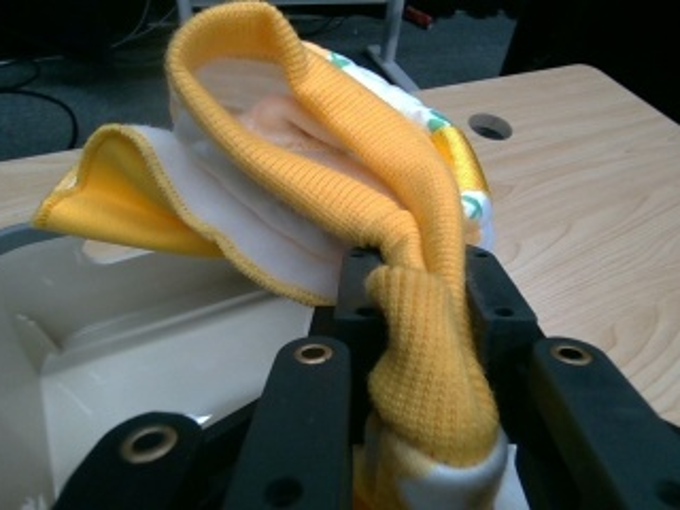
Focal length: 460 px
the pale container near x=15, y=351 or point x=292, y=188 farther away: The pale container near x=15, y=351
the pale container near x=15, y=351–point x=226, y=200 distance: 7.6 inches
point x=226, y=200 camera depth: 5.1 inches
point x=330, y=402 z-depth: 2.4 inches
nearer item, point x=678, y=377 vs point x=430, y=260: Point x=430, y=260
